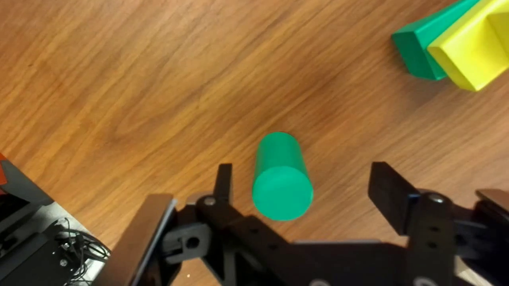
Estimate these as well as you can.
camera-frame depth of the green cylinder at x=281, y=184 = 14.0 cm
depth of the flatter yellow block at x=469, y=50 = 13.2 cm
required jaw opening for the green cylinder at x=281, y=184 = 2.6 cm
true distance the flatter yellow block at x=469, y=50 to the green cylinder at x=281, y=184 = 10.5 cm
